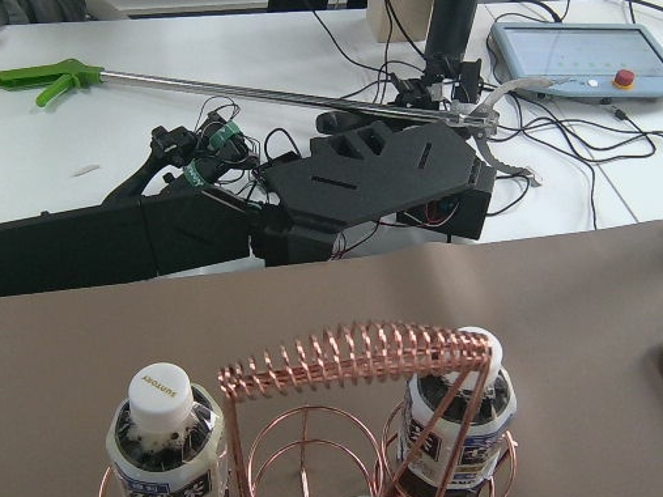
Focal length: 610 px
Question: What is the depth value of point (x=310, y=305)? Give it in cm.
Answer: Approximately 59.3 cm.

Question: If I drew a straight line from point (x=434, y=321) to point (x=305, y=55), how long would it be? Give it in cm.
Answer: Best guess: 63.6 cm.

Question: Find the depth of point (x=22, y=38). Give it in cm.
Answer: Point (x=22, y=38) sits about 103.7 cm away.

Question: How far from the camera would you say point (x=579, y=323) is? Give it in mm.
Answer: 599 mm from the camera.

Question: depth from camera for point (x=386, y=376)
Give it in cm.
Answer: Depth: 19.8 cm.

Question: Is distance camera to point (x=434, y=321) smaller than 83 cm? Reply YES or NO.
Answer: YES

